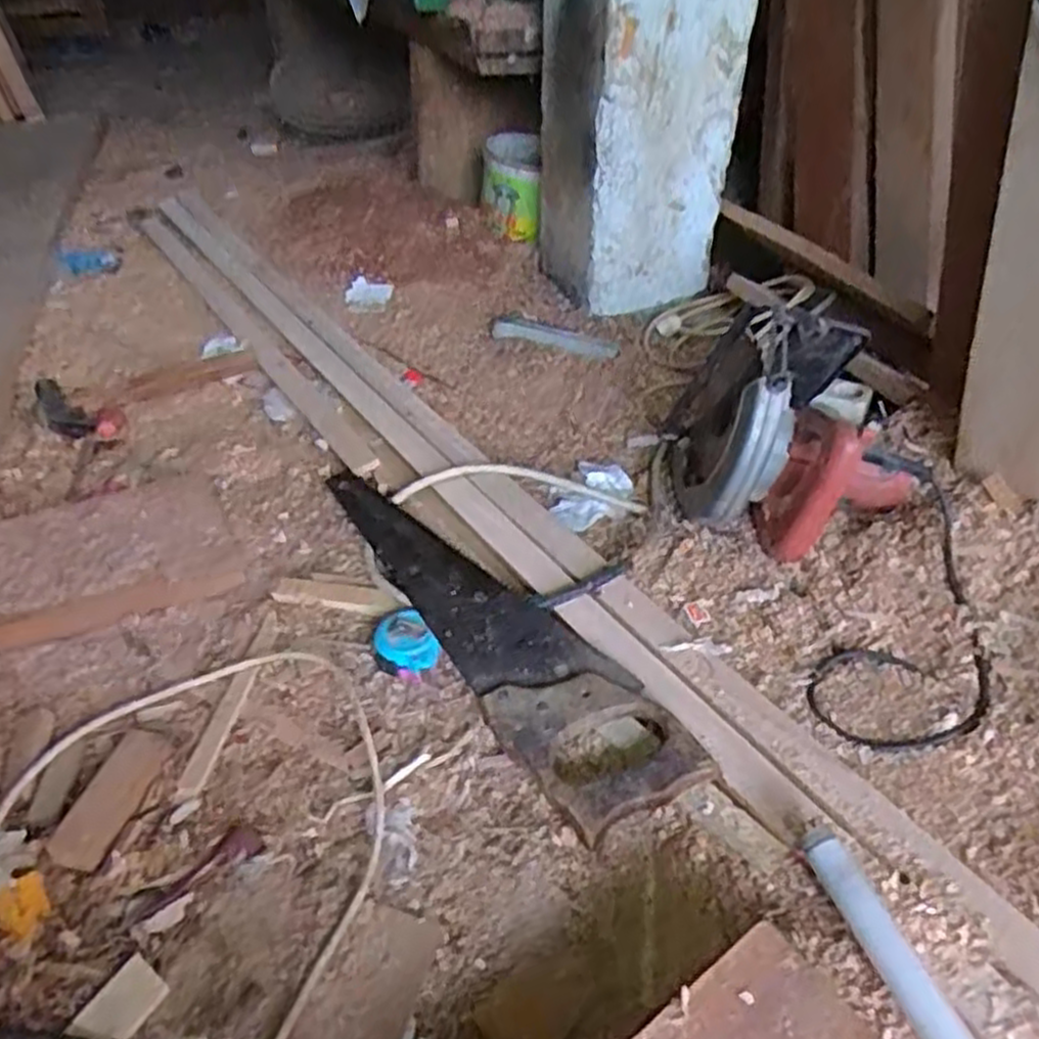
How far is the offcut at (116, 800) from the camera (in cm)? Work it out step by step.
Edge pixels: (156, 733), (63, 867)
Physical size ≈ 12.9 cm
Size in the image = √((156 - 63)² + (867 - 733)²) = 163 px
Focal length ≈ 810 px
Distance from the camera = focal length × physical size / size in the image = 810 × 12.9 / 163 = 64.1 cm
